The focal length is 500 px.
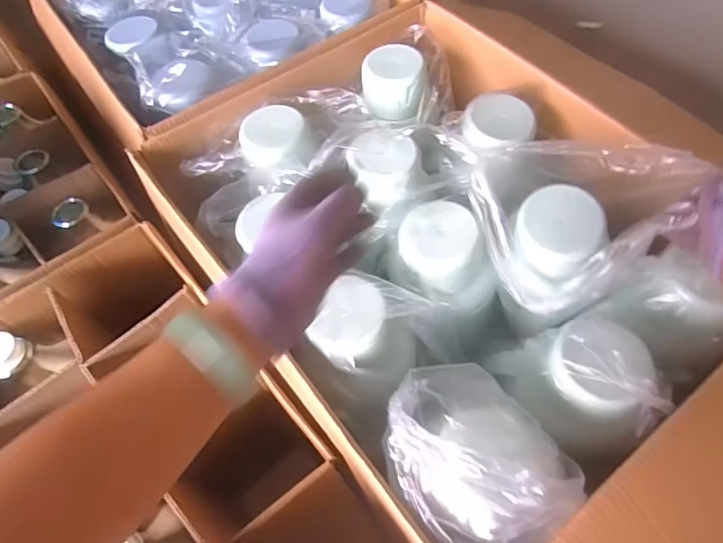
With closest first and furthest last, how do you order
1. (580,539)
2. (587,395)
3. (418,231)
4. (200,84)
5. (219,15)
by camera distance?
(580,539) → (587,395) → (418,231) → (200,84) → (219,15)

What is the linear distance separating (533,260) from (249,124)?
41.7 centimetres

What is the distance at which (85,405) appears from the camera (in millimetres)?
260

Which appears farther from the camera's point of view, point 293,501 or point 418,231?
point 418,231

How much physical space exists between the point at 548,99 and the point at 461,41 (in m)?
0.18

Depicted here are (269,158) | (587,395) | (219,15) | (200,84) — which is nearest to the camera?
(587,395)

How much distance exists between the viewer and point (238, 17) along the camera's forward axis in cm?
84.7

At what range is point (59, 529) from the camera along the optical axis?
23.4cm

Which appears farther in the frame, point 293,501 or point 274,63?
point 274,63

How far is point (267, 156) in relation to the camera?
2.189ft

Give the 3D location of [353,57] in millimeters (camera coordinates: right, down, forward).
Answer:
(-13, -333, 777)

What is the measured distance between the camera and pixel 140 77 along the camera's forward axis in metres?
0.73

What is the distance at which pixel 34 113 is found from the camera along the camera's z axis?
898mm

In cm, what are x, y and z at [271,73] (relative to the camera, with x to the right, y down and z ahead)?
(-13.5, -29.8, 75.5)

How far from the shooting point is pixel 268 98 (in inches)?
29.10

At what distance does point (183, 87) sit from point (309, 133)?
211 millimetres

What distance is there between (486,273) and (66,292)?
555 millimetres

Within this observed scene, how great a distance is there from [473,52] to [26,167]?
708 mm

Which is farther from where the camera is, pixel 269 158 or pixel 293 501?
pixel 269 158

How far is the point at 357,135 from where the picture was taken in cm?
65.8

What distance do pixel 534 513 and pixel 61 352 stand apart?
0.58 metres

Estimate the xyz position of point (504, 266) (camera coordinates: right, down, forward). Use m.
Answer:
(0.167, -0.006, 0.581)

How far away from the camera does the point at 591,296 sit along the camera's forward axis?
0.56 metres
